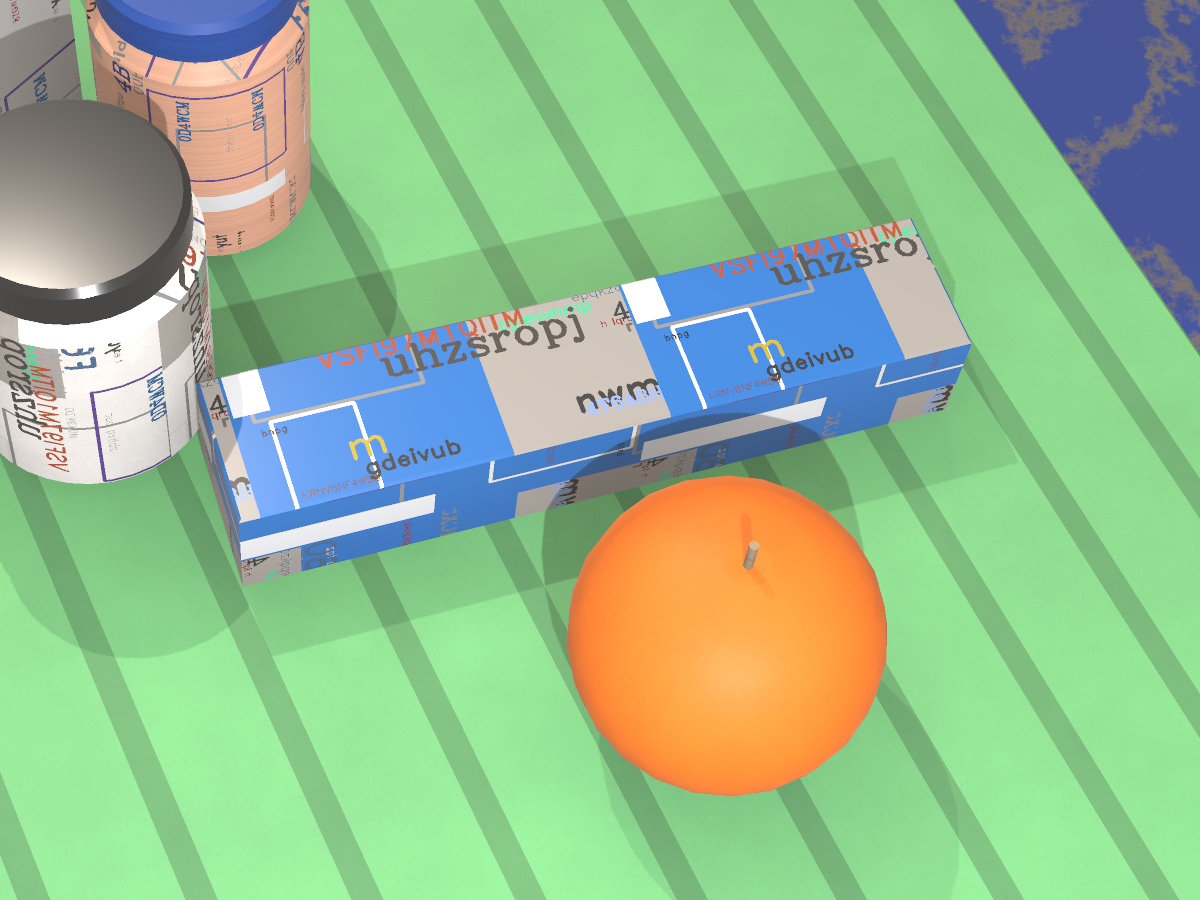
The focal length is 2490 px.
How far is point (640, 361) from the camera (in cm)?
68.7
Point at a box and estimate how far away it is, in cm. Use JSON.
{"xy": [576, 398], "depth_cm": 67.9}
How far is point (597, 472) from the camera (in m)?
0.69
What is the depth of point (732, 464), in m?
0.72
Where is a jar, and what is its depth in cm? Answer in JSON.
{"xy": [98, 293], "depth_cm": 61.6}
